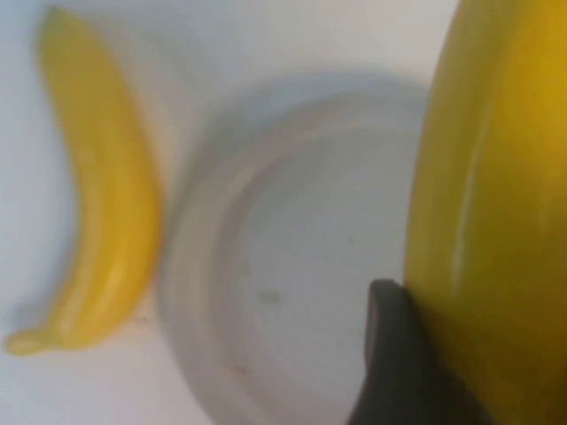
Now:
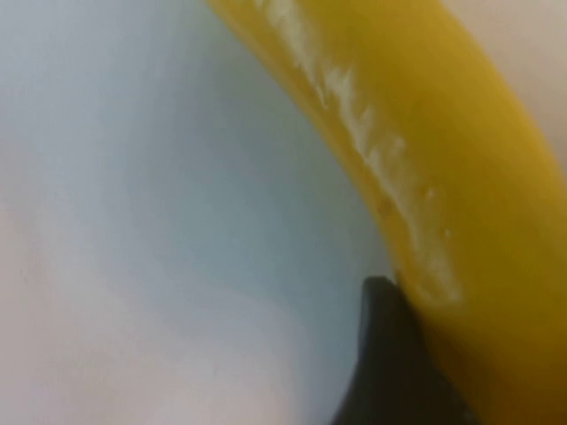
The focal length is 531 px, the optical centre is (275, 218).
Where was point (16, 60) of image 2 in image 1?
out of view
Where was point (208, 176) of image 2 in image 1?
out of view
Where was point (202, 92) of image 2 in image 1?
out of view
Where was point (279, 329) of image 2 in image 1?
[38, 282]
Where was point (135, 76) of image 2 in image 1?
out of view
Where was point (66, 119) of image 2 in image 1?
out of view
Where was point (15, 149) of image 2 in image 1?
out of view
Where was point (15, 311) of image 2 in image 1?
out of view
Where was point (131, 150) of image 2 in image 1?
out of view
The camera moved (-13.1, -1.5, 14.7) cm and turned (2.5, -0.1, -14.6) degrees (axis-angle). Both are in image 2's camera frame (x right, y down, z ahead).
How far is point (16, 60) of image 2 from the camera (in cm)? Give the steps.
Match in image 1: out of view, so can't triangulate
Depth ≈ 14.8 cm
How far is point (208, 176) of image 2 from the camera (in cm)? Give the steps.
Match in image 1: out of view, so can't triangulate
Depth ≈ 14.0 cm
